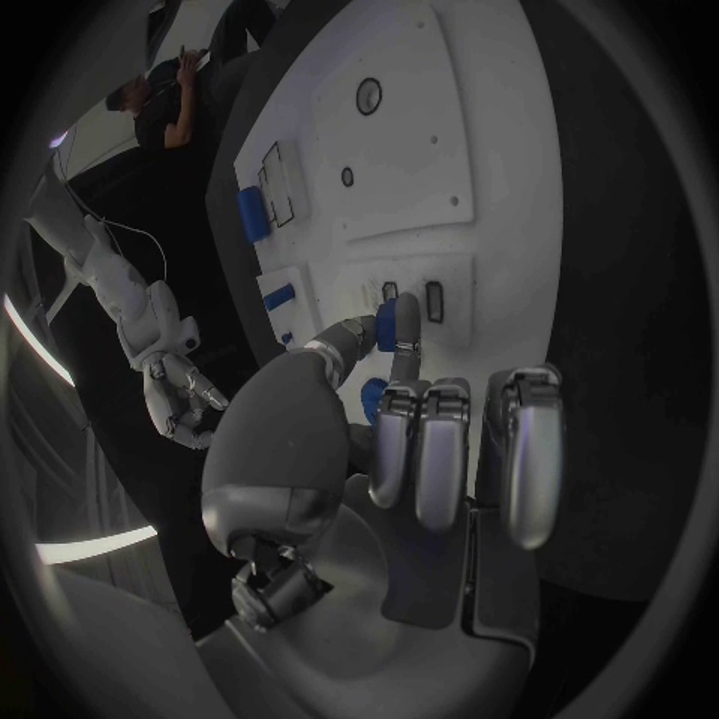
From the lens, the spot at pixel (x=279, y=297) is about 230 millimeters away.
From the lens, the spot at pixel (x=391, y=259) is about 140 millimeters away.
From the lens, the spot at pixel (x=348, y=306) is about 197 millimeters away.
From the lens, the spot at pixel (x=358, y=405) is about 286 millimeters away.
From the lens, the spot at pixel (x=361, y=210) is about 137 millimeters away.
